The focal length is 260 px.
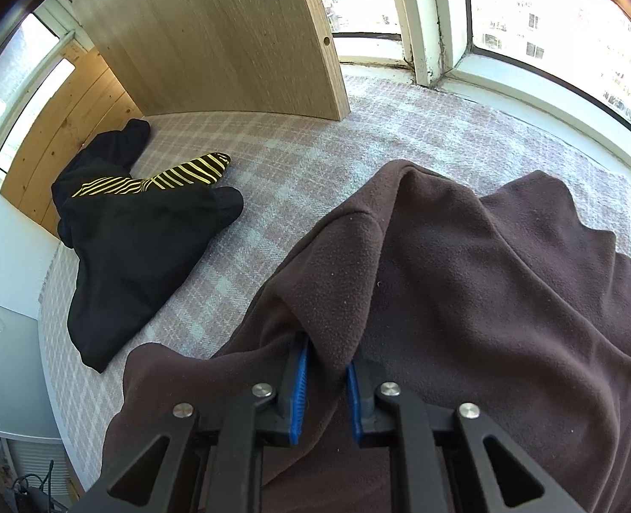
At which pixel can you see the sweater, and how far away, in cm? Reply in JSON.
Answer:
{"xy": [495, 307], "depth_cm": 10.3}

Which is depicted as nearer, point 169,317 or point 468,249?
point 468,249

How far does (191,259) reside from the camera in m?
0.186

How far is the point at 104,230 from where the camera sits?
24.4 cm

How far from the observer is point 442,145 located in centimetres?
16.1

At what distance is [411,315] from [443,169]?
10.1 cm

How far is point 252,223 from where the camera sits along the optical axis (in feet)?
0.625

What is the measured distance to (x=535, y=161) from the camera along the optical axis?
13.2 centimetres

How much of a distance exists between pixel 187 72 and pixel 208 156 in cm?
16.7

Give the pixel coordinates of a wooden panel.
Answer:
(219, 51)

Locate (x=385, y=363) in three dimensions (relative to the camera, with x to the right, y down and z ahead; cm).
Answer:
(3.4, 5.1, 11.5)

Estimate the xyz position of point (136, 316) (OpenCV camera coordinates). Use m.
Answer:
(-0.166, 0.052, 0.195)

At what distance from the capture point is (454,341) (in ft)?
0.346

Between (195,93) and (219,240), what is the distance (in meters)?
0.241

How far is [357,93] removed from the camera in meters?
0.209

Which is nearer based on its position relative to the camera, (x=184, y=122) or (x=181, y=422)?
(x=181, y=422)

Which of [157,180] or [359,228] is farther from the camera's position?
[157,180]

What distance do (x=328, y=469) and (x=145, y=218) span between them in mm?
244

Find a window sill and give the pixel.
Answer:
(495,85)

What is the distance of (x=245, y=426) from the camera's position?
0.192 feet
